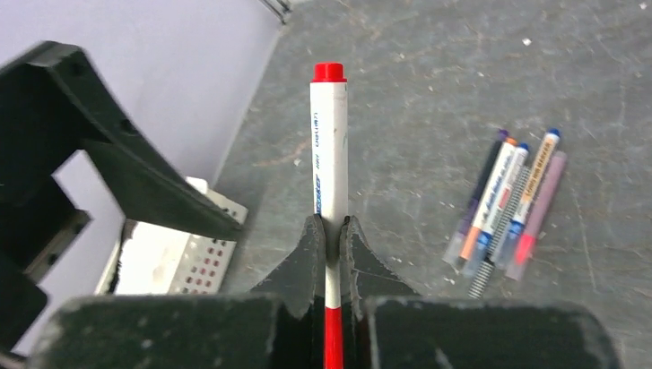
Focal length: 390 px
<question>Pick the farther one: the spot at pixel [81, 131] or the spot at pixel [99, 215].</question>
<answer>the spot at pixel [99, 215]</answer>
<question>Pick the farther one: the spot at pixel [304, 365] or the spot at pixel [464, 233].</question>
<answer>the spot at pixel [464, 233]</answer>
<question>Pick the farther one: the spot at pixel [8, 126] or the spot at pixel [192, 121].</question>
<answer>the spot at pixel [192, 121]</answer>
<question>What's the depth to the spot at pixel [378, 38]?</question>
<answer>~55.3 cm</answer>
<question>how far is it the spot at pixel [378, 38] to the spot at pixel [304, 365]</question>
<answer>~55.5 cm</answer>
